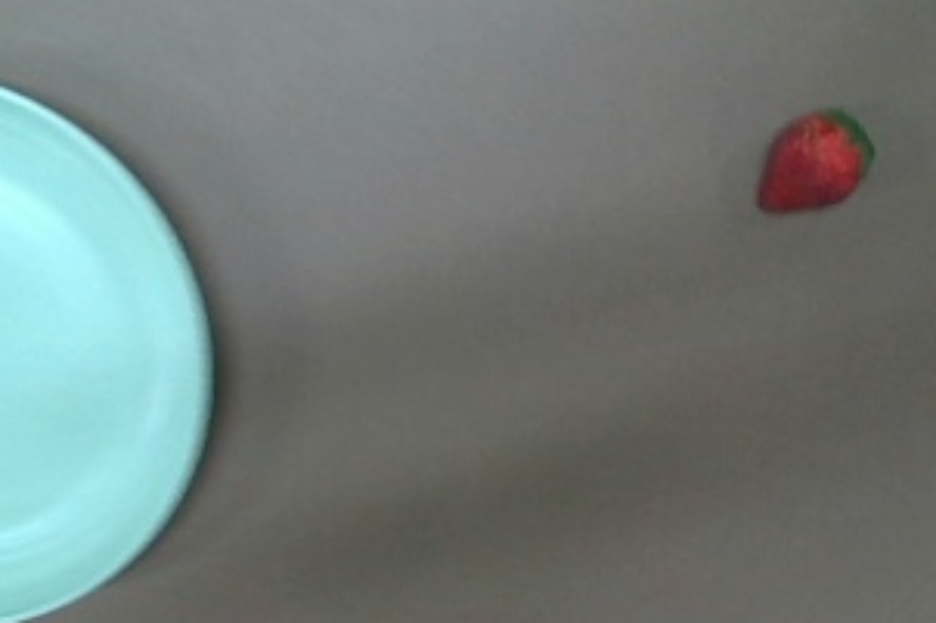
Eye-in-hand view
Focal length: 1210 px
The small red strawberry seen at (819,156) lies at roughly 40 cm from the camera.
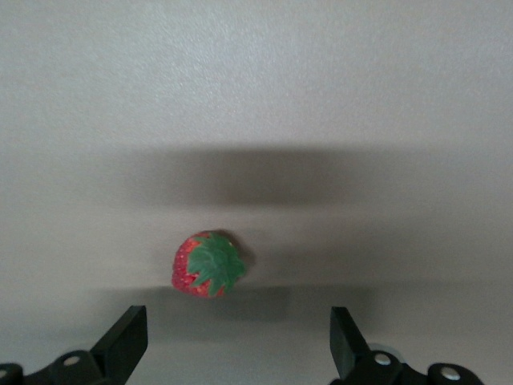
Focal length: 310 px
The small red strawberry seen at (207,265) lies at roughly 14 cm from the camera.
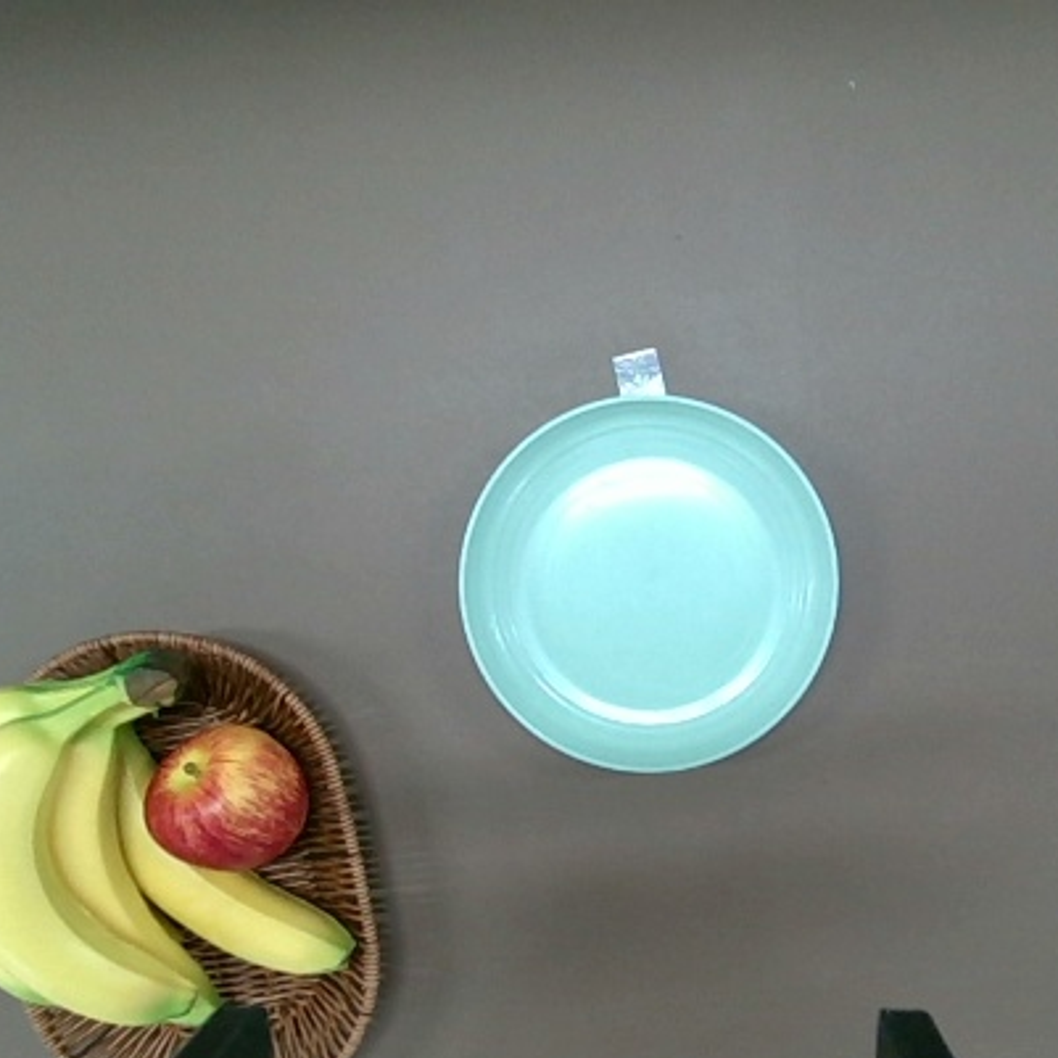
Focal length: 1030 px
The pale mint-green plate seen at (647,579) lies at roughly 55 cm from the camera.
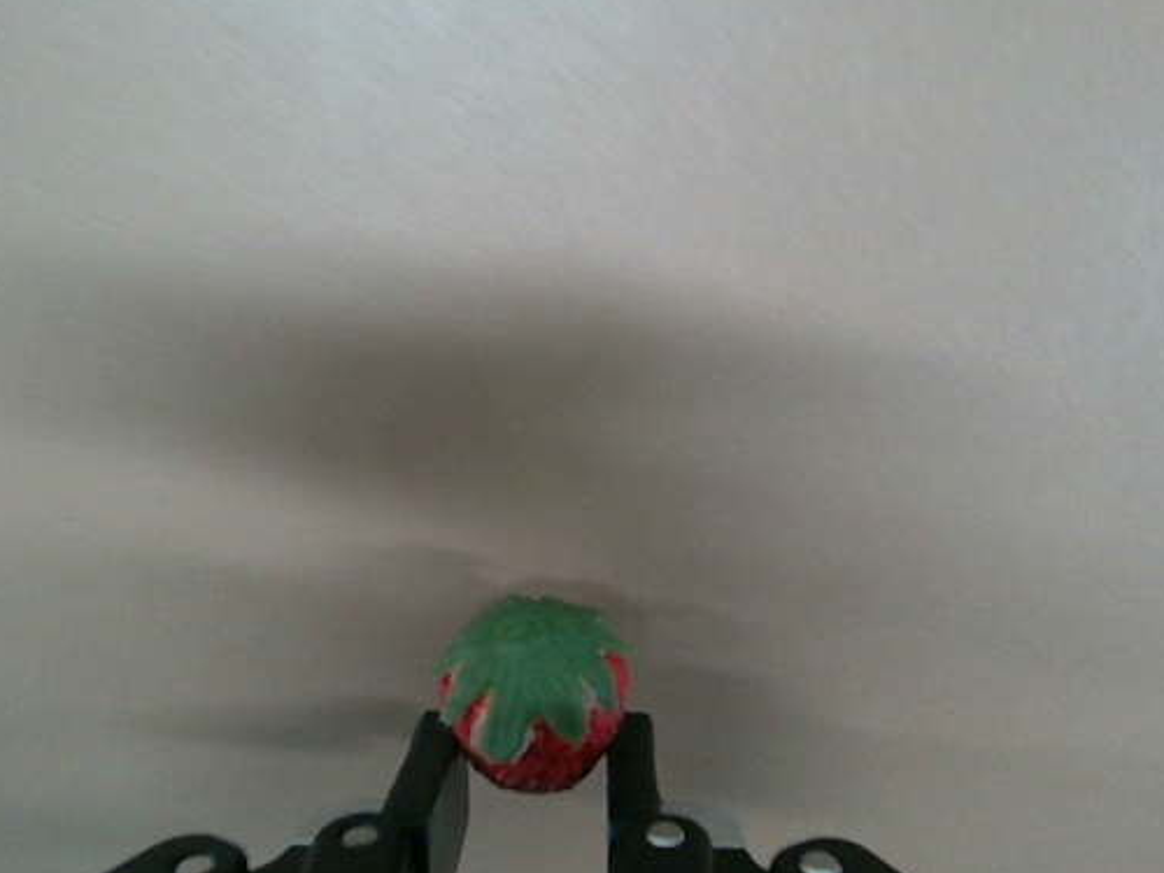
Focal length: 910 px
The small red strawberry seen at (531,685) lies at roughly 14 cm from the camera.
